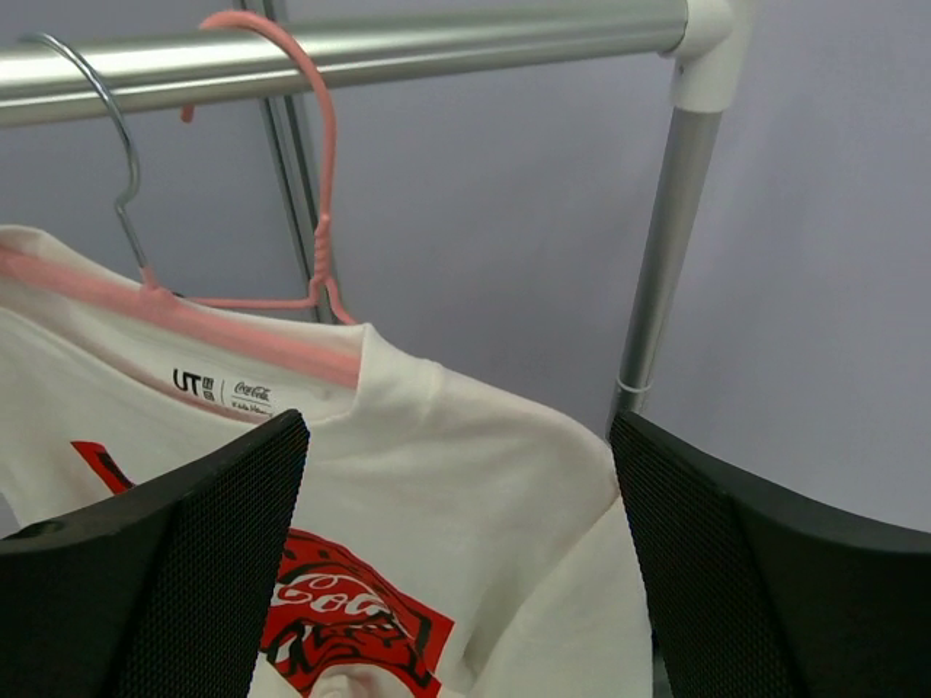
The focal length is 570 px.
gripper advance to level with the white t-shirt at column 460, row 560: 8 millimetres
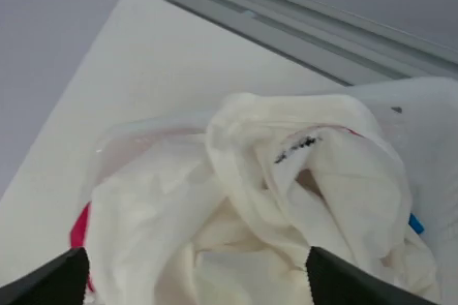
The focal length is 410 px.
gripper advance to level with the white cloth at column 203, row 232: 93 millimetres
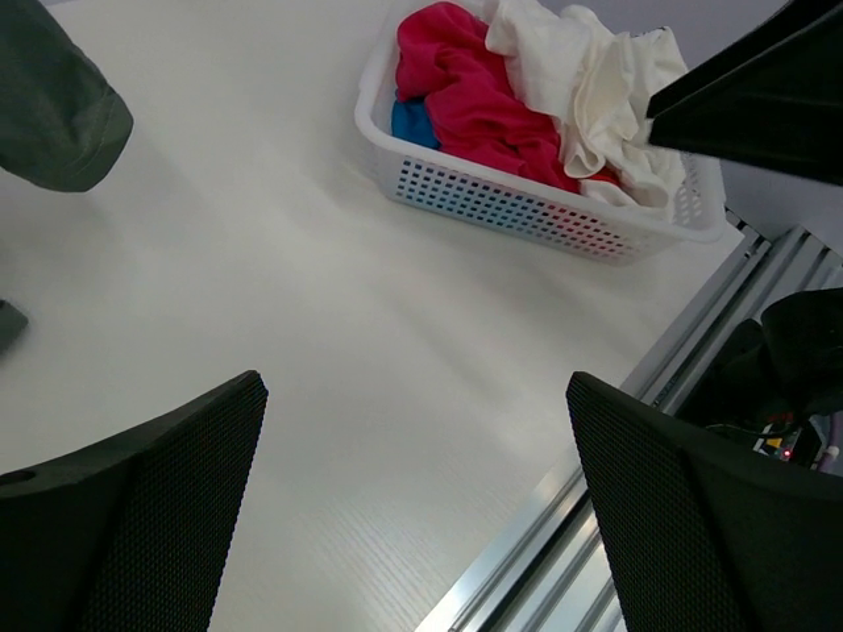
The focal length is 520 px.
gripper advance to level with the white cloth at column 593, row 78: 365 millimetres
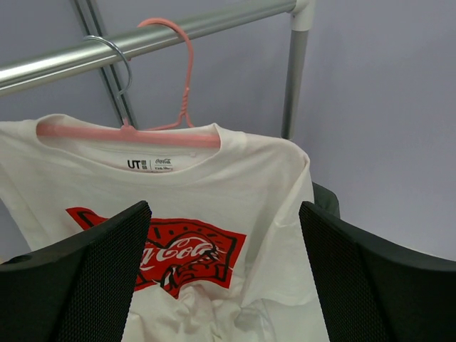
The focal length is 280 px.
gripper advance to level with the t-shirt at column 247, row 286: 59 millimetres
